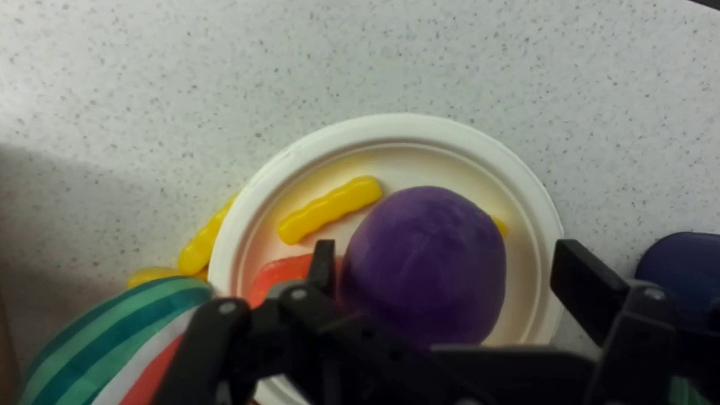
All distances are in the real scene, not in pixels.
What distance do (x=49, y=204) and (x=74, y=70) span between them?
0.209 feet

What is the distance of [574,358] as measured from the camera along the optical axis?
3.70 inches

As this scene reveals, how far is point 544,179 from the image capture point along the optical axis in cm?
21.1

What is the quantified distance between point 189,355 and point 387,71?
0.15 metres

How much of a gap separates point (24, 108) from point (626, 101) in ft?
0.92

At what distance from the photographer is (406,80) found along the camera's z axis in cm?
19.3

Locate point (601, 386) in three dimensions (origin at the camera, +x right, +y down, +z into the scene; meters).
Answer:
(0.043, 0.033, 0.075)

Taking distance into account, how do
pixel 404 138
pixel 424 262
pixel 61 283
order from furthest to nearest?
pixel 61 283
pixel 404 138
pixel 424 262

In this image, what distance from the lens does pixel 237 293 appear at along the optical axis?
19.7 centimetres

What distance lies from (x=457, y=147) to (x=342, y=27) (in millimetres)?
74

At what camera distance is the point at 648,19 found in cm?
19.5

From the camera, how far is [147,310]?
165mm

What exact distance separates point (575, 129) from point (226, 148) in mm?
170

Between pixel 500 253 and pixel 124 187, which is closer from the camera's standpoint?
pixel 500 253

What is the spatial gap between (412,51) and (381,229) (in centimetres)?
9.5

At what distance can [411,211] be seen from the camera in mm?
137

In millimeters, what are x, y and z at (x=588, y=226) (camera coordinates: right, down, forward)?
(120, 12, 219)

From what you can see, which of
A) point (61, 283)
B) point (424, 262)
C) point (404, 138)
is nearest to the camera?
point (424, 262)

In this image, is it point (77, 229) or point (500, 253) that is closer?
point (500, 253)

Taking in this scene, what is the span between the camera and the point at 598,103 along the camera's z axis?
8.00 inches

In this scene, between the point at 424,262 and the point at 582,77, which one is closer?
the point at 424,262

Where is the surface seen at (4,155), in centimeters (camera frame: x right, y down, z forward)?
(-16.2, -2.2, 18.7)

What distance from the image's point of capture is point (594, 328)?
0.434ft
